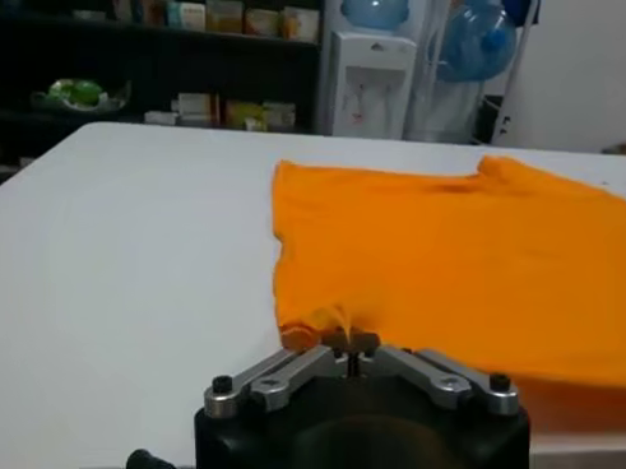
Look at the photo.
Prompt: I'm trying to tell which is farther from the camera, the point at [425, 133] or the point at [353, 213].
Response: point at [425, 133]

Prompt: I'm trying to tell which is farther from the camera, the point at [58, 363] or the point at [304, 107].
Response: point at [304, 107]

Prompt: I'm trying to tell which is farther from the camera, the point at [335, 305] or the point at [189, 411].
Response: point at [335, 305]

